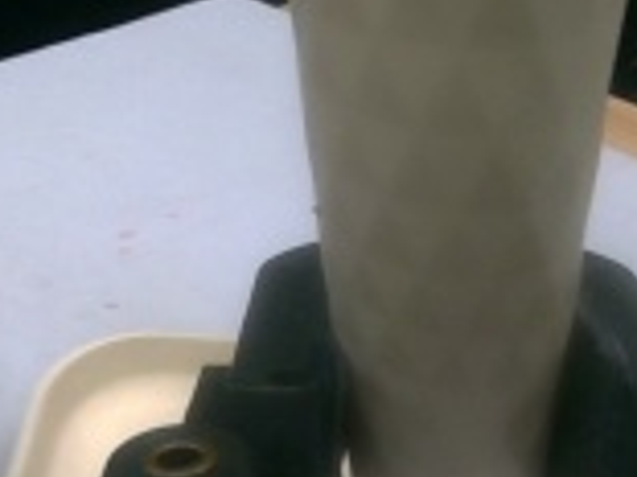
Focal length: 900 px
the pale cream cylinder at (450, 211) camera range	68 mm.
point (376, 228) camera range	72 mm.
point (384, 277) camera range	74 mm.
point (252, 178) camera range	424 mm.
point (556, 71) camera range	63 mm.
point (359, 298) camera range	78 mm.
